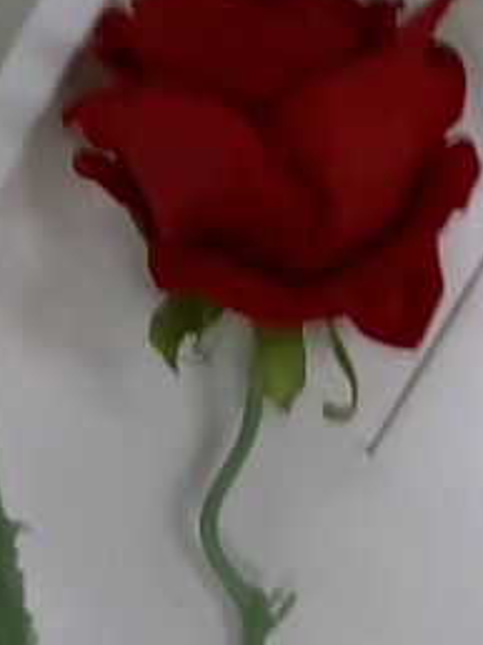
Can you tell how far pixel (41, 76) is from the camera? 21.1 centimetres
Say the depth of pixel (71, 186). 24.1 centimetres
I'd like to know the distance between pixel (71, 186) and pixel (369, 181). 8.6 centimetres
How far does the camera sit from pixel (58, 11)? 21.2 centimetres
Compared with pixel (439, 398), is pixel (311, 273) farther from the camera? Nope
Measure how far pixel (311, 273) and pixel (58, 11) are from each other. 7.9 centimetres
